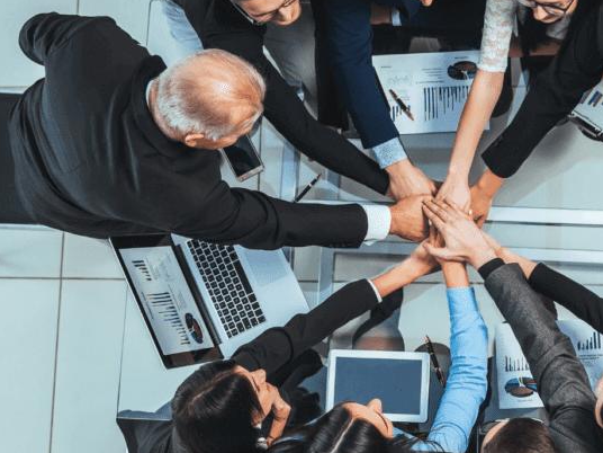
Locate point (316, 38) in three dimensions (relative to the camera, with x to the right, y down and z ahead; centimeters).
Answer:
(5, -59, 202)

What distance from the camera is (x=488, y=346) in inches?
72.1

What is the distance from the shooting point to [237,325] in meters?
1.83

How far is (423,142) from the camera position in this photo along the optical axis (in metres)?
1.98

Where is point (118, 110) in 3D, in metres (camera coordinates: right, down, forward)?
(-0.40, -0.25, 1.40)

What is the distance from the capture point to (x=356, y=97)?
73.3 inches

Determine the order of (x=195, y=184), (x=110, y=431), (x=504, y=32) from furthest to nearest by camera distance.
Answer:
(x=110, y=431)
(x=504, y=32)
(x=195, y=184)

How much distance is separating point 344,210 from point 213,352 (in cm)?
54

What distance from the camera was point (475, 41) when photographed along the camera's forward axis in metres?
1.93

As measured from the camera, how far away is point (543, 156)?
206 centimetres

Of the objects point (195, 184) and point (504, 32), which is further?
point (504, 32)

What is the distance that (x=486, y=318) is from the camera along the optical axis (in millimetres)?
1865

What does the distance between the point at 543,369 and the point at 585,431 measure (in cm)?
16

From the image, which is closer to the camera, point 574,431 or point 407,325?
point 574,431

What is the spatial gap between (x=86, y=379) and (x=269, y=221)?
1.35 meters

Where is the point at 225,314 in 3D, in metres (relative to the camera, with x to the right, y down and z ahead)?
(-0.22, 0.25, 1.84)

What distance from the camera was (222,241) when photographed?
1.66 m

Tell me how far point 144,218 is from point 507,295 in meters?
0.93

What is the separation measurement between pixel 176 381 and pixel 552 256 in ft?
3.72

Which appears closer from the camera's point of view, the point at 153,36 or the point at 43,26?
the point at 43,26

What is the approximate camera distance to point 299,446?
147 centimetres

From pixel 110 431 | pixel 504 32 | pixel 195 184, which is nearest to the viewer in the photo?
pixel 195 184

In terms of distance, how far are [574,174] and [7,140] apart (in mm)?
1838
